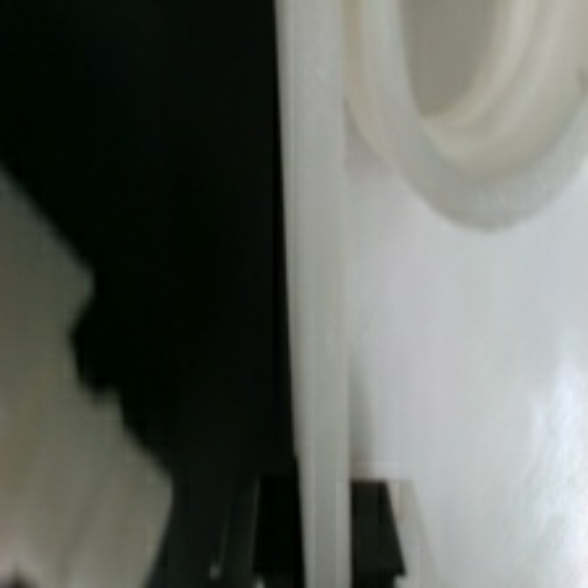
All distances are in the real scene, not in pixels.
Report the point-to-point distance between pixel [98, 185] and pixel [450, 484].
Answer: Approx. 9.4 centimetres
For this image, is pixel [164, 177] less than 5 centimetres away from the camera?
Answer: No
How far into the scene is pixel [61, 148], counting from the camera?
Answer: Approx. 7.7 centimetres
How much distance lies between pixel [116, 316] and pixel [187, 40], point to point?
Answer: Approx. 3.4 centimetres
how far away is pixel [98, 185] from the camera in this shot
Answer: Approx. 7.9 centimetres
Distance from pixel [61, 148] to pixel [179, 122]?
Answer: Approx. 2.2 centimetres
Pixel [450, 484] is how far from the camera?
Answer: Approx. 11.1 centimetres
